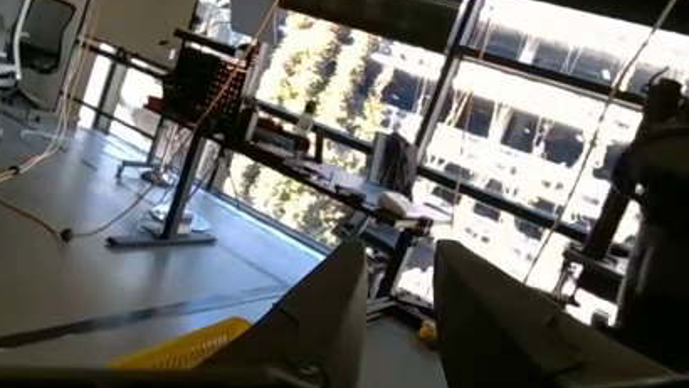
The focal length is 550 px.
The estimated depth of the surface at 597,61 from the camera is 3.1 m.
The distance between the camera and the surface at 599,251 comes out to 1.2 m.
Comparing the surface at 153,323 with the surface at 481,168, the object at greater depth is the surface at 481,168.
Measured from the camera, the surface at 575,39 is 3.1 m away.
